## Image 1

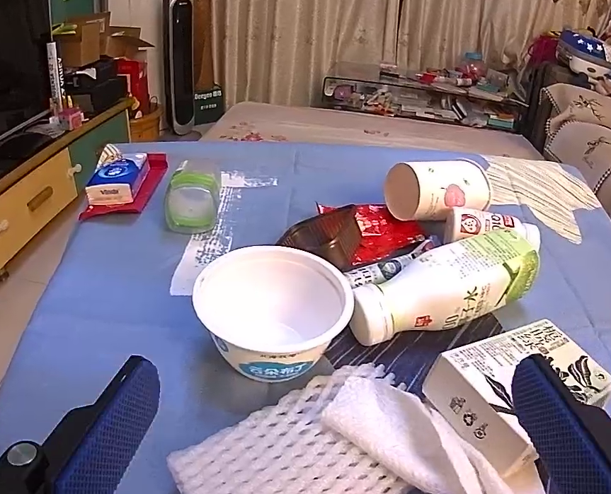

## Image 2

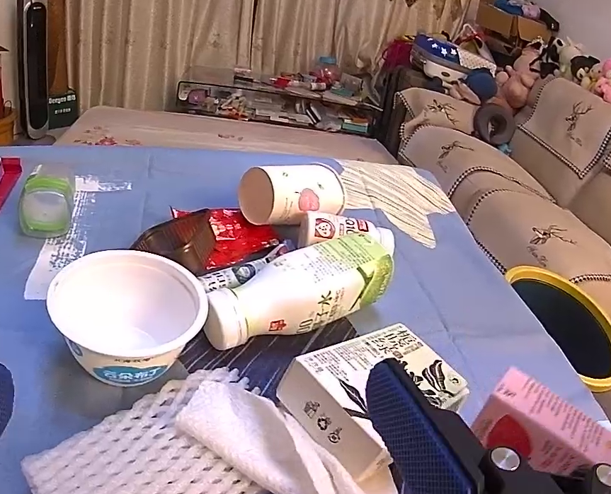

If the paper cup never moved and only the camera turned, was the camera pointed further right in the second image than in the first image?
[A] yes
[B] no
A
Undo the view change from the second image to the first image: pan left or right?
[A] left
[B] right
B
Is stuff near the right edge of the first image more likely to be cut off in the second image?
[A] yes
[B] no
B
